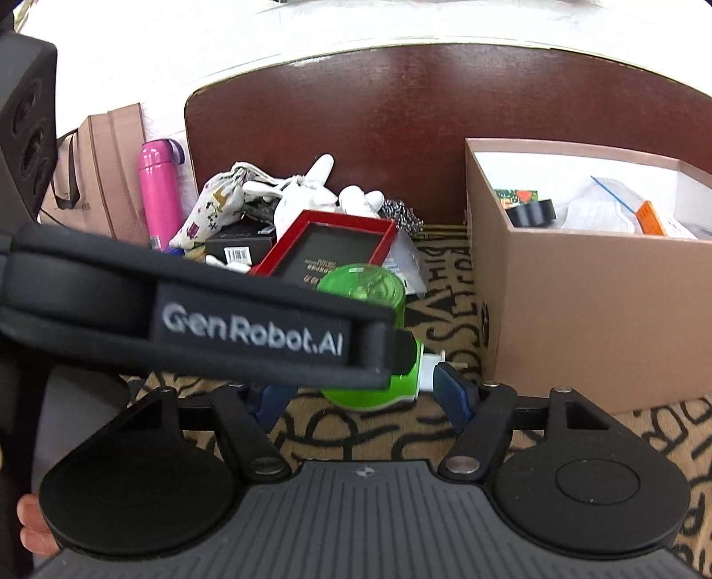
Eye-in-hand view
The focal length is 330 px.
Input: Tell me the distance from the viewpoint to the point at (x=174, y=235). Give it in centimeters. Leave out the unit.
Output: 45.0
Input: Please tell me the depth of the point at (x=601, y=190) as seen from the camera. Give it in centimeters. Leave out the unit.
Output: 28.1
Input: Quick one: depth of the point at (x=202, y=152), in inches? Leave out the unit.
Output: 16.5
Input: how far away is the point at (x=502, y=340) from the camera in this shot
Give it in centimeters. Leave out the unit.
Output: 13.9
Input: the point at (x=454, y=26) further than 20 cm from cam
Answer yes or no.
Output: yes
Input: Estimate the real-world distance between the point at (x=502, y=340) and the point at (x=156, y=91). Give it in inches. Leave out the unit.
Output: 23.1
